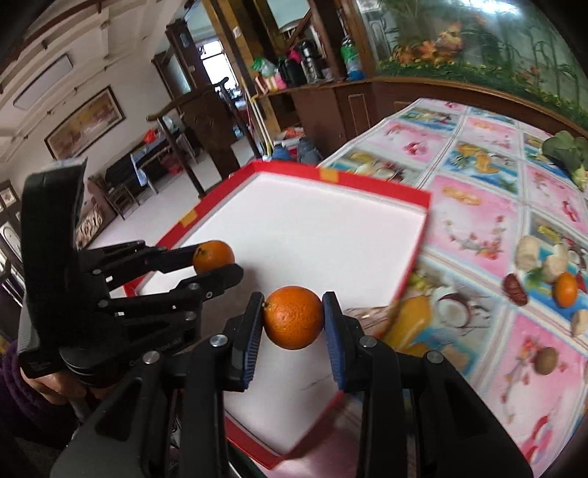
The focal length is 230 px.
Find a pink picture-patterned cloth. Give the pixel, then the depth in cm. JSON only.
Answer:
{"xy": [478, 206], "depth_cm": 18.9}

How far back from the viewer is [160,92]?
326.4cm

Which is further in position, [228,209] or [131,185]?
[131,185]

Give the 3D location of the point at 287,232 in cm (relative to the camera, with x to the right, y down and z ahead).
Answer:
(-0.4, -1.0, 23.7)

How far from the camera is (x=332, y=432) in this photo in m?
0.106

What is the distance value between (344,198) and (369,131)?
21.2 centimetres

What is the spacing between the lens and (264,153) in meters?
2.146

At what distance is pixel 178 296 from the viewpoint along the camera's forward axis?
0.410ft

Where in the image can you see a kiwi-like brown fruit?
(546, 360)

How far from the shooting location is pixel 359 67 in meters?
1.026

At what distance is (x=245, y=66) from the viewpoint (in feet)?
5.079

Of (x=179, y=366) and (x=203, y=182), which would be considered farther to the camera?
(x=203, y=182)

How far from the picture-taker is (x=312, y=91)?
4.135 feet

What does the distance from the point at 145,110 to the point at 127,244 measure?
4.917 metres

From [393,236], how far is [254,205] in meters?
0.176

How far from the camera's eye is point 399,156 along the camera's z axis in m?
0.296

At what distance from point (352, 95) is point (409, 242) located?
1.358m

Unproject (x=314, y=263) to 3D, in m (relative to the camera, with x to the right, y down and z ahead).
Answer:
(0.021, 0.019, 0.202)

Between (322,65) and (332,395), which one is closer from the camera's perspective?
(332,395)
